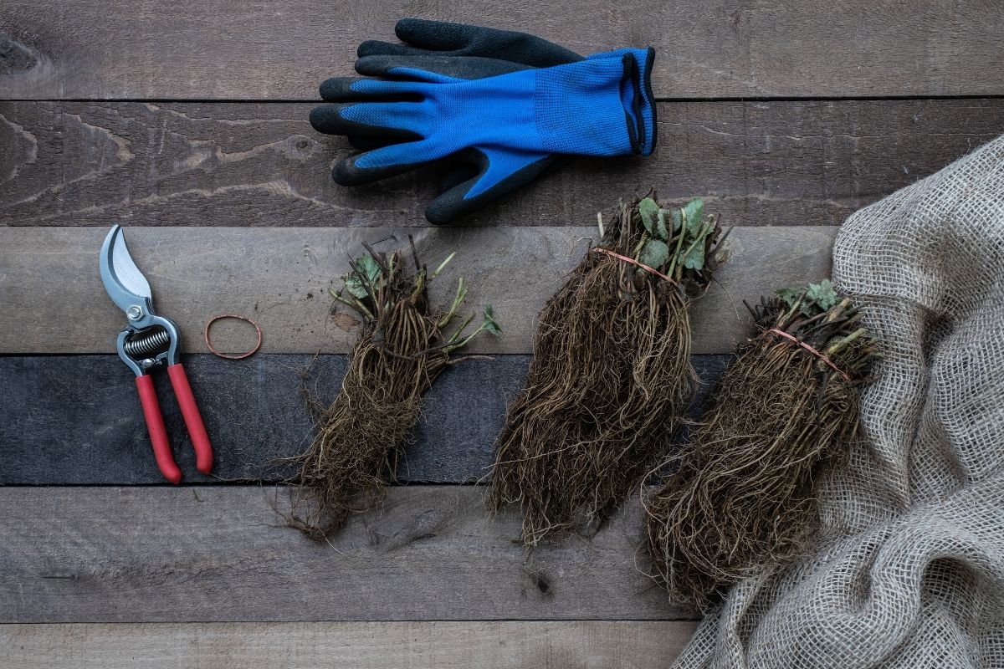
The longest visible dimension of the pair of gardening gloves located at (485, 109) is twenty-five centimetres.
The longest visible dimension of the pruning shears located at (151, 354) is nineteen centimetres.
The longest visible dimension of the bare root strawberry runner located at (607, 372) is twenty-seven centimetres.
